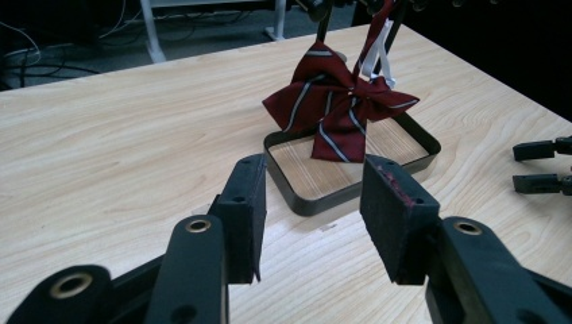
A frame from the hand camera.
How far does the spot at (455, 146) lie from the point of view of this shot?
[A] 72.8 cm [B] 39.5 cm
B
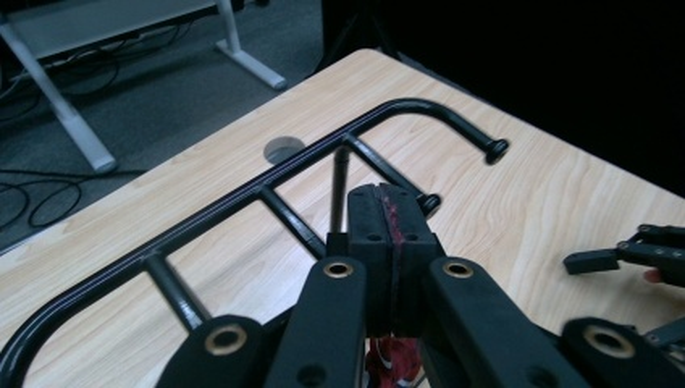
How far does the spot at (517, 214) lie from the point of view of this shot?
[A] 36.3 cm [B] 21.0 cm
A
